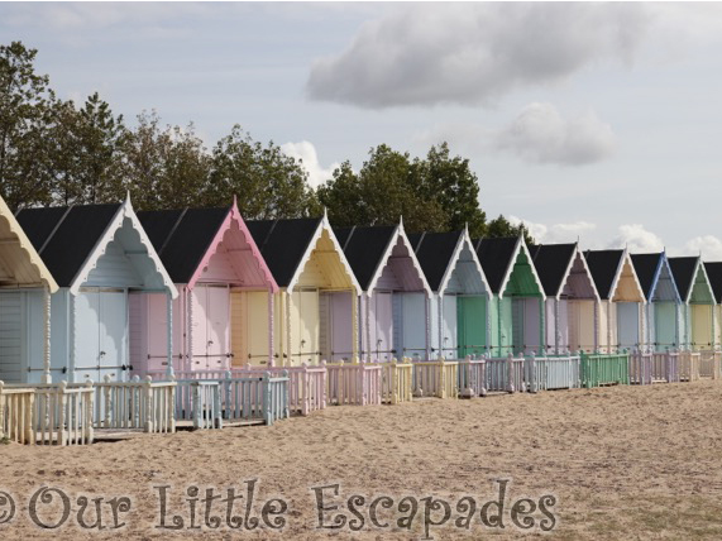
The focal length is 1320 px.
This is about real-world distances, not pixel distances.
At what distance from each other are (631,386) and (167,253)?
59.0 feet

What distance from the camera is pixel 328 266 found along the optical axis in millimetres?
30908

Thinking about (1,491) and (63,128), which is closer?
(1,491)

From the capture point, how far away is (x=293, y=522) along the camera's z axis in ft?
45.9

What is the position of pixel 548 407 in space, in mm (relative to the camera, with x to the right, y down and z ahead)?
(4263, 3125, 30146)

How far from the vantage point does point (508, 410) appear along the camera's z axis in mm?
29102

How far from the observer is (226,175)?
5801 centimetres

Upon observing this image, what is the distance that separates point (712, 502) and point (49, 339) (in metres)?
12.5

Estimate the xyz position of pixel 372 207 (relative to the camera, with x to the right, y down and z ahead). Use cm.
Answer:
(60, -330, 6981)

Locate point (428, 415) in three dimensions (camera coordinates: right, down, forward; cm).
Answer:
(136, 295, 2693)

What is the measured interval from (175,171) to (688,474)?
41.4 m

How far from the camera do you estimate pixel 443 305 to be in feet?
120

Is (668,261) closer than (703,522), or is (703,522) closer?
(703,522)

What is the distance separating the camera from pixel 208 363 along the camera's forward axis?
2774 centimetres

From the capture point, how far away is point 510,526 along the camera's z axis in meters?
13.9

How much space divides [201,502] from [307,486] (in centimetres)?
177

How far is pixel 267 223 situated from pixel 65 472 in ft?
45.5

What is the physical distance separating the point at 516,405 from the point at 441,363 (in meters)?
2.13

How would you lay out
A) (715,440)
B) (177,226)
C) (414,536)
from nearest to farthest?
1. (414,536)
2. (715,440)
3. (177,226)

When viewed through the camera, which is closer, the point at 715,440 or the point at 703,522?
the point at 703,522

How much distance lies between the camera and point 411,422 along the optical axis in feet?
82.8

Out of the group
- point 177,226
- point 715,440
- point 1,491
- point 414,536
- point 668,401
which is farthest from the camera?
point 668,401

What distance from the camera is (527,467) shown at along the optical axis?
736 inches
